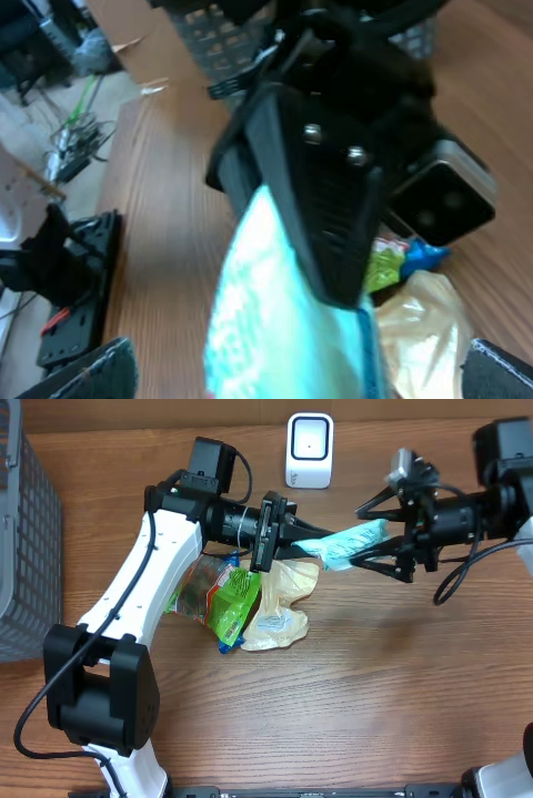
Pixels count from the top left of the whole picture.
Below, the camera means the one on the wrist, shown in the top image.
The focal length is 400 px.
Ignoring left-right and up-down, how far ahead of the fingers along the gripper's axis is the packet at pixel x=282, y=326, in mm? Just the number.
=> 15
